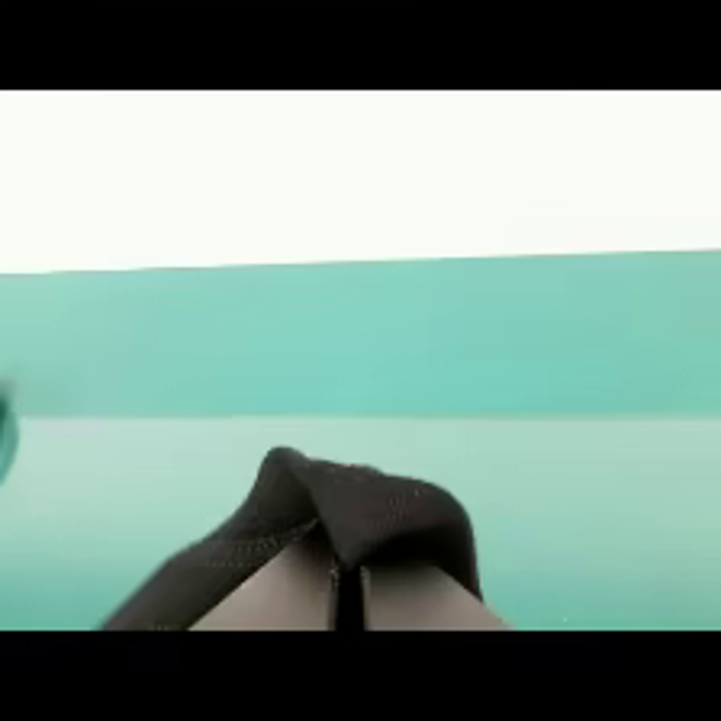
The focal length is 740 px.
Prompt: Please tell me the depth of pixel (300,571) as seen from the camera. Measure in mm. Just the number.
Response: 125

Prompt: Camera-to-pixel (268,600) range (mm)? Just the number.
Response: 113

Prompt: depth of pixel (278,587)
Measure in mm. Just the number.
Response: 118

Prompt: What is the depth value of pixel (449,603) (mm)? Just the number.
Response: 111

